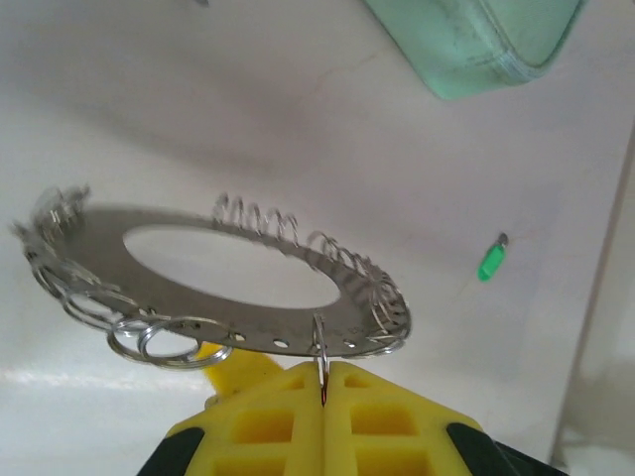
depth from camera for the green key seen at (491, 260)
44.6 cm
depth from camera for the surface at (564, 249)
54.0 cm
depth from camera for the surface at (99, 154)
23.2 cm
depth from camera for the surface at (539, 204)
49.4 cm
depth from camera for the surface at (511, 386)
50.8 cm
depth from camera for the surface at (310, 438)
6.2 cm
